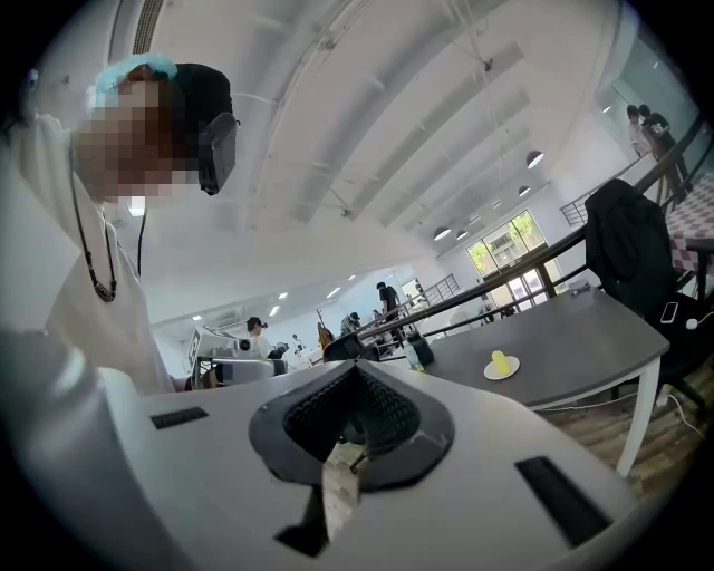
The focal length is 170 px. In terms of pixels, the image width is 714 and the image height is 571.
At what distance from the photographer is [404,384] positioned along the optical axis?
0.076m

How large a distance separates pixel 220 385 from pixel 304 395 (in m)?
0.207

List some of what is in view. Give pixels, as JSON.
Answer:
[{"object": "corn cob", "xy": [501, 360]}]

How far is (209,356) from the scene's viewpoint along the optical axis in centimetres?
18.7

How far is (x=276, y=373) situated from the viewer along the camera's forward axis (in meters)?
0.170

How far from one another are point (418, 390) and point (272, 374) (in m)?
0.170

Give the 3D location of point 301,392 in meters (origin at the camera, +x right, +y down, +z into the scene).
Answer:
(-0.027, 0.051, 0.068)

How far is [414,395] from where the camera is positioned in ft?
0.217

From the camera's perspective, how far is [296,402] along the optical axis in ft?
0.197

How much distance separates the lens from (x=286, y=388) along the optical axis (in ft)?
0.230

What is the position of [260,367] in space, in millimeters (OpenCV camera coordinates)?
(-114, 100, 168)

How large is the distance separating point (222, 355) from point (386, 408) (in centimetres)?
26.2

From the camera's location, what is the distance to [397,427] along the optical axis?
0.065m

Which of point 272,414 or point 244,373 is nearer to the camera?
point 272,414

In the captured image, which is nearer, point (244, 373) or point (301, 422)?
point (301, 422)

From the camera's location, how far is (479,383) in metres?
0.299
